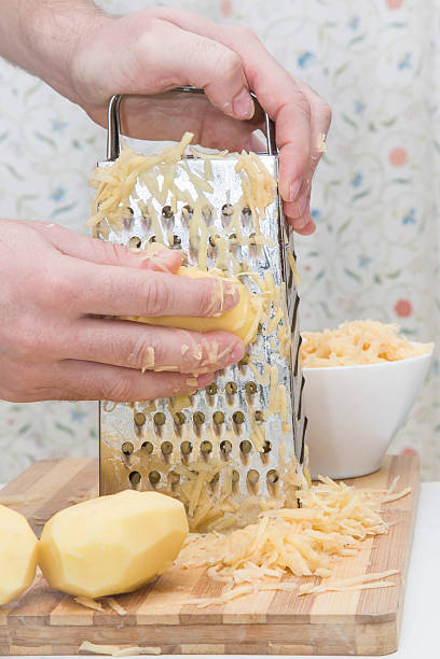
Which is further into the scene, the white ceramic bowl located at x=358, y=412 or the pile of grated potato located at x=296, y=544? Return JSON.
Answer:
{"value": "white ceramic bowl"}
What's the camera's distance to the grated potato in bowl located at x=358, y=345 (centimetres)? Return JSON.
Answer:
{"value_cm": 82.2}
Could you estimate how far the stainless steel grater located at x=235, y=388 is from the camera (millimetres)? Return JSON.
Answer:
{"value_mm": 744}
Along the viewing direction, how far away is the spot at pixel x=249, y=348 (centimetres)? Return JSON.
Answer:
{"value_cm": 73.9}
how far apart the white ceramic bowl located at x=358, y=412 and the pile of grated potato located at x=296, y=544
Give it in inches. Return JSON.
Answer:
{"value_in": 5.9}
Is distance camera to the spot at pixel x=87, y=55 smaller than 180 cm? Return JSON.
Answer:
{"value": true}
